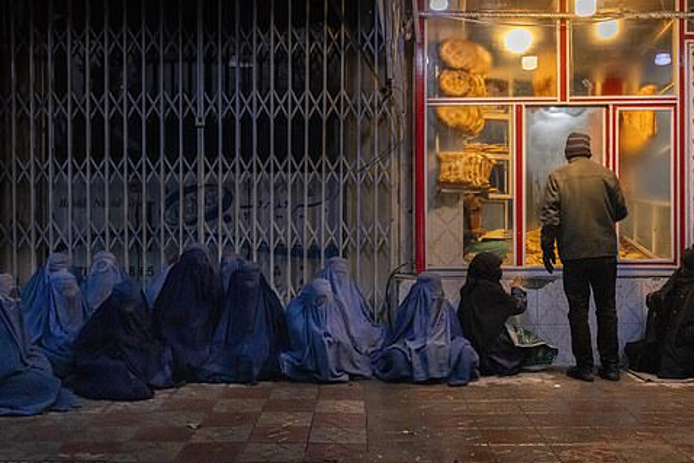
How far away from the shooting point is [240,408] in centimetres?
679

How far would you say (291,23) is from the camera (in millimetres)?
8881

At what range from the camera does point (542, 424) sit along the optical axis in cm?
629

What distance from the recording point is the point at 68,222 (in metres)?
8.96

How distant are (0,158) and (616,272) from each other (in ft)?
19.7

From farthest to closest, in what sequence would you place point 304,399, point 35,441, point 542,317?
point 542,317 > point 304,399 > point 35,441

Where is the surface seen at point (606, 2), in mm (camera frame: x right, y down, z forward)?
(2538, -2246, 8765)

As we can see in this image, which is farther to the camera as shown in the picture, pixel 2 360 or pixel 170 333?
pixel 170 333

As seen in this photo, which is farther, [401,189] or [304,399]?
[401,189]

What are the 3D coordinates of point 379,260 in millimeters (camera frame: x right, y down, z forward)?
(323, 287, 8869)

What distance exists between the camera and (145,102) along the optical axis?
8895 millimetres

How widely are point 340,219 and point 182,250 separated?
1591mm

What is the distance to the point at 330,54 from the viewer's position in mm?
8902

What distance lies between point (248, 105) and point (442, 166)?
199cm

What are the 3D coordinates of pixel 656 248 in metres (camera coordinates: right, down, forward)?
(3.02, 0.17, 8.69)

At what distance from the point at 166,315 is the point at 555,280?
3.65m

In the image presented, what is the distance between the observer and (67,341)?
7.67 m

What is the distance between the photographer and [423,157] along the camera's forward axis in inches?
346

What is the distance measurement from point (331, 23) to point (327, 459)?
4.91m

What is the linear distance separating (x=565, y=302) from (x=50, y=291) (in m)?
4.73

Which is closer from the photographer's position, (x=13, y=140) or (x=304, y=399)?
(x=304, y=399)

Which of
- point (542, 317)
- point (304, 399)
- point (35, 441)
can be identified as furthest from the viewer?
point (542, 317)

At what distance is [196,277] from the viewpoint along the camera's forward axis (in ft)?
25.8
